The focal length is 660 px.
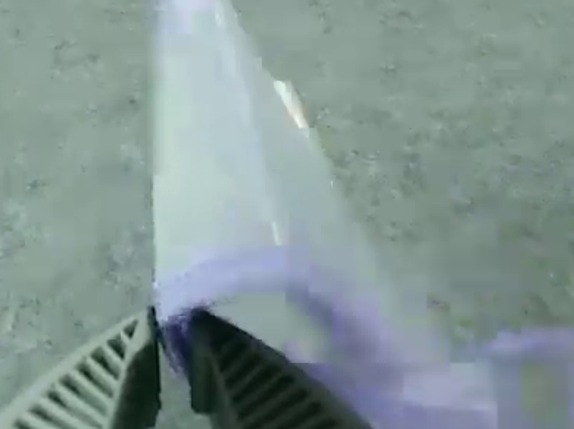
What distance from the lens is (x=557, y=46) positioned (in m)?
0.438

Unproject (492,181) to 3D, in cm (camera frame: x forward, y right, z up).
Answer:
(36.9, 10.8, 1.8)

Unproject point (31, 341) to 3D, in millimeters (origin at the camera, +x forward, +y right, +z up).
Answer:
(258, -102, -51)

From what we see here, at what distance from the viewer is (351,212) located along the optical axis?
33.4 cm

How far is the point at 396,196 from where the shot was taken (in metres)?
0.346

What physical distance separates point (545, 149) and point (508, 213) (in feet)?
0.180

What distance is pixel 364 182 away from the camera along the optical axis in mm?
344

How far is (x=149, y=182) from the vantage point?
0.308 metres

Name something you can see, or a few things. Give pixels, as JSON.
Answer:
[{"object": "pouch", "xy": [237, 200]}]

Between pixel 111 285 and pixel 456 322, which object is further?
pixel 456 322

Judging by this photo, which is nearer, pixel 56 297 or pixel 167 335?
pixel 167 335

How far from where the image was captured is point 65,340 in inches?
10.32

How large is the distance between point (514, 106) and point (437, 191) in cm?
8.6

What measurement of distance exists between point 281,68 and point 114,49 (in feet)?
0.299

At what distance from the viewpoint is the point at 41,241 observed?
10.98 inches

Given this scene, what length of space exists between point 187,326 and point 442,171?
0.267m

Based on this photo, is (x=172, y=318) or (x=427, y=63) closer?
(x=172, y=318)

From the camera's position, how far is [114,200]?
0.979 ft
